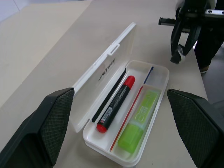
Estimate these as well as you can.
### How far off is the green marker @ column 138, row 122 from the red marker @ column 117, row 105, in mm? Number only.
44

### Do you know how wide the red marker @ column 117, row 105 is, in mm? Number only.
16

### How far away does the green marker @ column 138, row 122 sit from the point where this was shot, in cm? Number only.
20.8

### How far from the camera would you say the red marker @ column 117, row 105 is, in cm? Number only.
22.9

